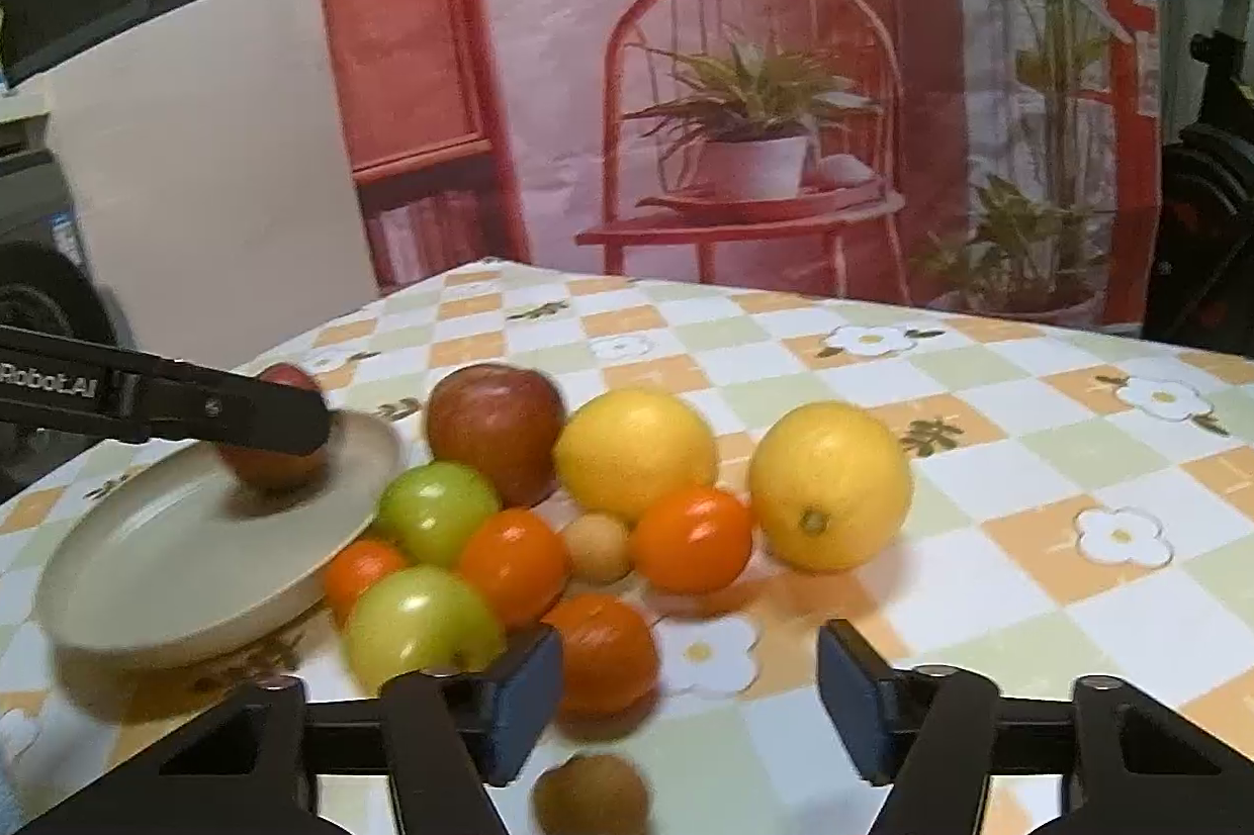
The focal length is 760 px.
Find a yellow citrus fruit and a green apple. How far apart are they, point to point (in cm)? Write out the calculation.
Yellow citrus fruit: at (828, 475), depth ≈ 23.2 cm
Green apple: at (424, 617), depth ≈ 19.8 cm
Difference in the image plane ≈ 12.3 cm
Depth difference = 23.2 − 19.8 = 3.4 cm
Distance = √(difference in the image plane² + depth difference²) = √(12.3² + 3.4²) = 12.8 cm
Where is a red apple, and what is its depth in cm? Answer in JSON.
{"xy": [283, 475], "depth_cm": 33.3}
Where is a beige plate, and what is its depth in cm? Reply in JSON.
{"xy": [182, 566], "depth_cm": 29.5}
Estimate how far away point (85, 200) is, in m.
0.99
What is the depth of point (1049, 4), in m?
0.90
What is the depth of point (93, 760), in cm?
19.3
